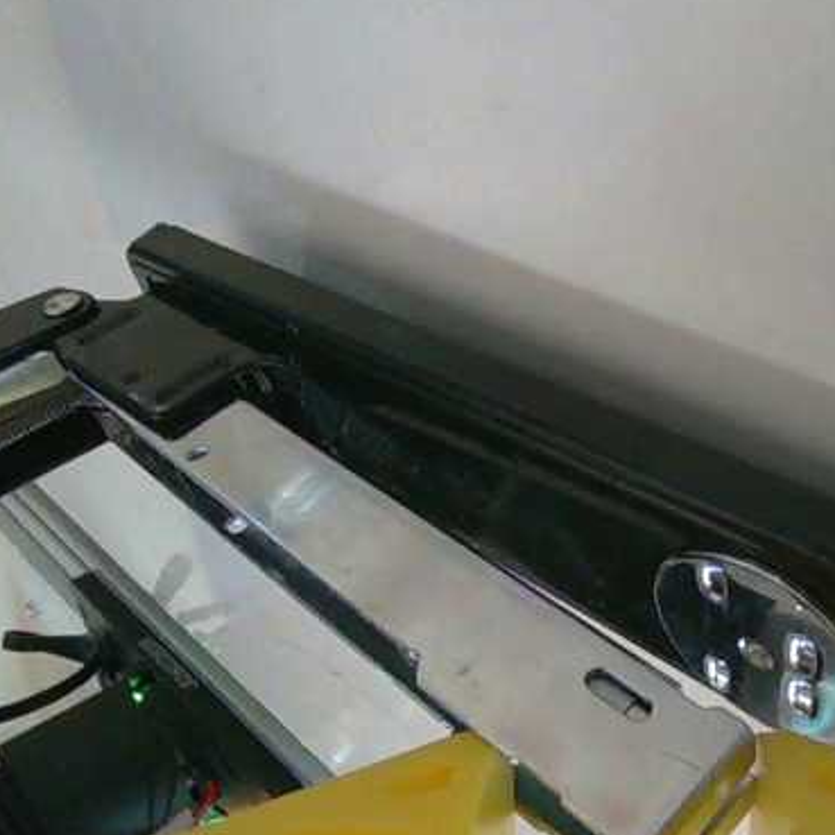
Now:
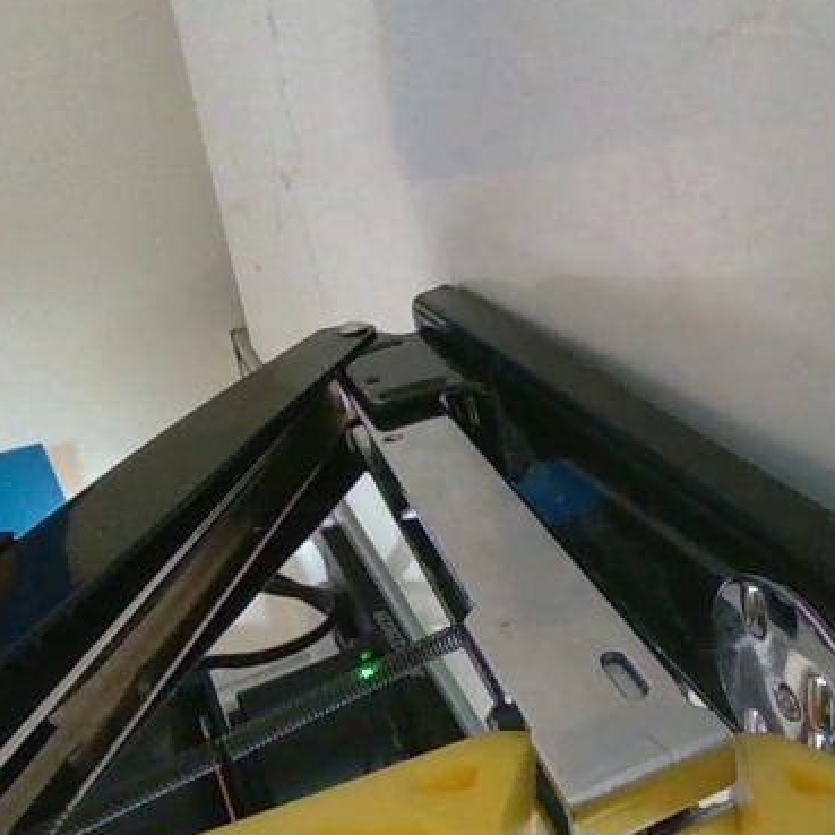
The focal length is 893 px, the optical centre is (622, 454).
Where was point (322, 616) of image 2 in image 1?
[81, 664]
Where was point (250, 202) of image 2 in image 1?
out of view
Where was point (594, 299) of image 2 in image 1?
[235, 212]
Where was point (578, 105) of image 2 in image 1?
[187, 49]
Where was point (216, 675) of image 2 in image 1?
out of view
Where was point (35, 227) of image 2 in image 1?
out of view
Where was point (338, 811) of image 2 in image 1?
on the gripper
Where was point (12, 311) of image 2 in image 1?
out of view
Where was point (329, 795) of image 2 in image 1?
on the gripper
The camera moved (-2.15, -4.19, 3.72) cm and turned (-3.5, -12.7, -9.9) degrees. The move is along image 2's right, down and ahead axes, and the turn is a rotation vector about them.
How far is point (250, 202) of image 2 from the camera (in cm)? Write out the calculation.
Same point in image 1: out of view, so can't triangulate
Estimated depth: about 38.9 cm
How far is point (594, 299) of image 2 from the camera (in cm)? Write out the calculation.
Same point in image 1: (235, 212)
Lens distortion: small
With the camera's turn undone = (235, 212) rotated by (3.5, 12.7, 9.9) degrees = (495, 125)
Shift in y = 125 - 299 = -174 px
Pixels from centre = 125 - 454 = -329 px
Depth = (focal length * move down - pixels from centre * move ahead) / shift = (893 * (-4.19) - (-329) * 3.72) / (-174) = (-3741.67 - (-1223.88)) / (-174) = -2517.79 / (-174) = 14.5 cm
